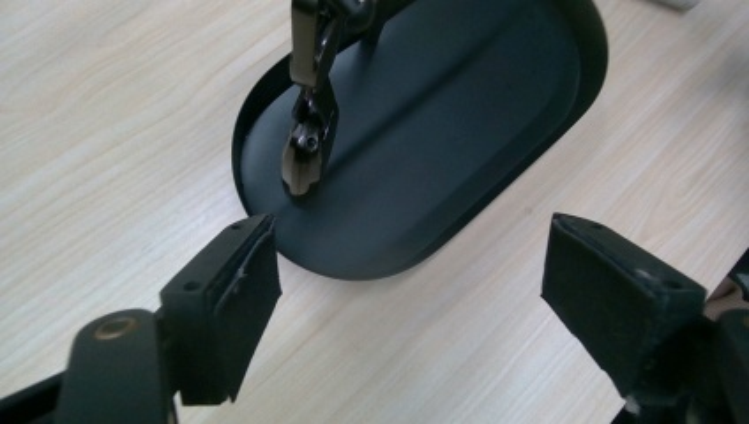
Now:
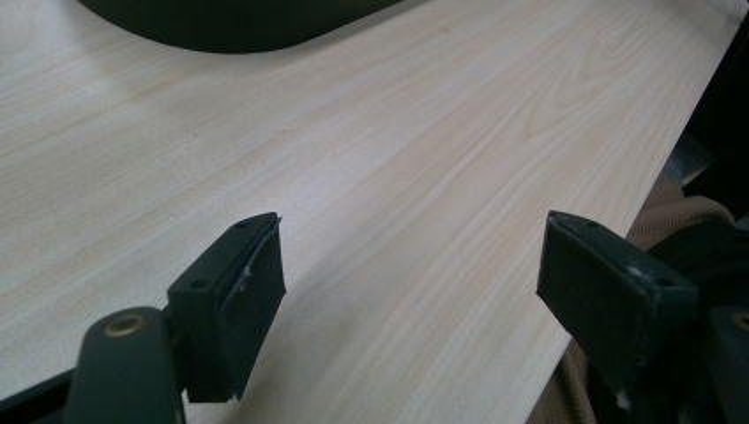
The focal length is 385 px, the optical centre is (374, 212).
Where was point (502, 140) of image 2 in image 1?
[557, 319]
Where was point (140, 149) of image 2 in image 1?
[329, 362]
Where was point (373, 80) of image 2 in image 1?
[468, 278]
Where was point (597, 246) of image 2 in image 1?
on the gripper
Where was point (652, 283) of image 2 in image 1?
on the gripper
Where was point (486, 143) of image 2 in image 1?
[544, 324]
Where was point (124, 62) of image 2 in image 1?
[311, 296]
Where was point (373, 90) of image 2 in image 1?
[467, 289]
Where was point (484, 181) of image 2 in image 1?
[537, 357]
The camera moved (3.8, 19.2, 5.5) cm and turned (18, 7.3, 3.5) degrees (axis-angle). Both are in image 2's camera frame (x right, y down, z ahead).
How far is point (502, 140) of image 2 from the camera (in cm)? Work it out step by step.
Match in image 1: (557, 319)
Lens distortion: small
Corrected for the turn = (557, 319) rotated by (-18, -7.3, -3.5) degrees = (532, 444)
Shift in y = 444 - 140 = 304 px
Pixels from centre = 444 - 212 = 232 px
Depth = (focal length * move down - pixels from centre * move ahead) / shift = (385 * 19.2 - 232 * 5.5) / 304 = (7392 - 1276) / 304 = 6116 / 304 = 20.1 cm
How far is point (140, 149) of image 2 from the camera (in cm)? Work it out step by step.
Match in image 1: (329, 362)
Lens distortion: small
Corrected for the turn = (329, 362) rotated by (-18, -7.3, -3.5) degrees = (279, 539)
Shift in y = 539 - 149 = 390 px
Pixels from centre = 539 - 212 = 327 px
Depth = (focal length * move down - pixels from centre * move ahead) / shift = (385 * 19.2 - 327 * 5.5) / 390 = (7392 - 1798.5) / 390 = 5593.5 / 390 = 14.3 cm
